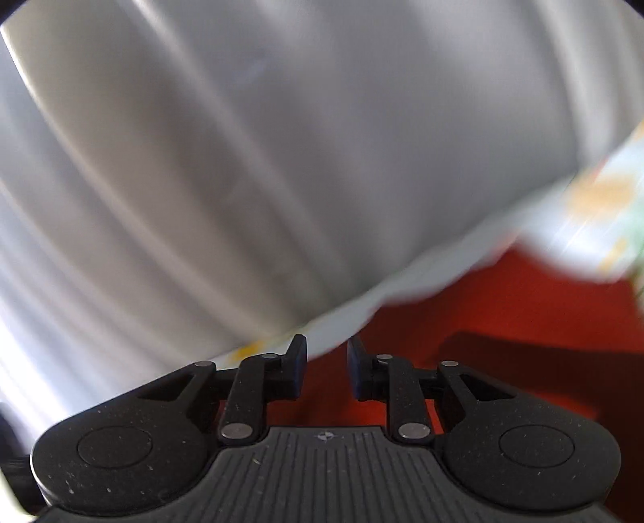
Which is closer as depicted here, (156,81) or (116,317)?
(156,81)

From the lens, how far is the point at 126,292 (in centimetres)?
36.4

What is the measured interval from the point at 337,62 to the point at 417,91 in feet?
0.24

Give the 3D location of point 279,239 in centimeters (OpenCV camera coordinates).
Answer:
(-5.3, -4.0, 33.1)

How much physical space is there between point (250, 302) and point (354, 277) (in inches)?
5.07

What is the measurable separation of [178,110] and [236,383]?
27.3 centimetres

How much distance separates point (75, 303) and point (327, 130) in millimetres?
521

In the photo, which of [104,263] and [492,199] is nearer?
[492,199]

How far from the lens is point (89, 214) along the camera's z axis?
0.957ft

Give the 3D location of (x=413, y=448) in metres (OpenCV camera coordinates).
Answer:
(0.017, 0.035, 0.051)

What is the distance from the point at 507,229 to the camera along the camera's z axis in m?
0.23

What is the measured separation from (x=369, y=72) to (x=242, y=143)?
0.13m

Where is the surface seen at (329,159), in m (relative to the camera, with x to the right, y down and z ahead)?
(0.002, -0.109, 0.270)

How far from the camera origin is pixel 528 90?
0.20 m

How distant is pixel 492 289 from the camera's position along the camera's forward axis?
0.20 m

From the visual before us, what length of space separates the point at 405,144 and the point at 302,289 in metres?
0.21

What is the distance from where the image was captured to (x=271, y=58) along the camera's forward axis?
20.7 centimetres

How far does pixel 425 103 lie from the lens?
23.1 centimetres

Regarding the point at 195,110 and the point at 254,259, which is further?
the point at 254,259

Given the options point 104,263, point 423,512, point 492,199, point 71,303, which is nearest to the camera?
point 423,512

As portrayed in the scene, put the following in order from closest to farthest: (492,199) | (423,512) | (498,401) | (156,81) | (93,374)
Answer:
(423,512)
(498,401)
(156,81)
(492,199)
(93,374)

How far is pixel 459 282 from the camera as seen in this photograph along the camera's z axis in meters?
0.23

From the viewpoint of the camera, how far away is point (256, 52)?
0.20 m
